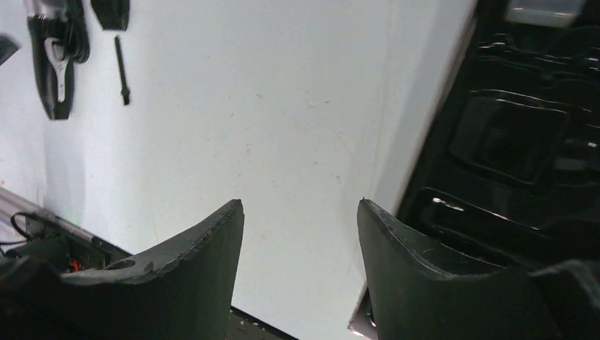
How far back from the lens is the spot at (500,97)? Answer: Approximately 17.7 cm.
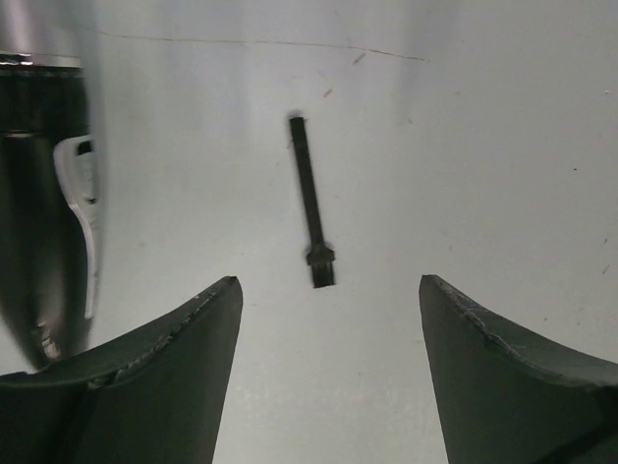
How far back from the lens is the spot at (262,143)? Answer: Approximately 18.4 cm.
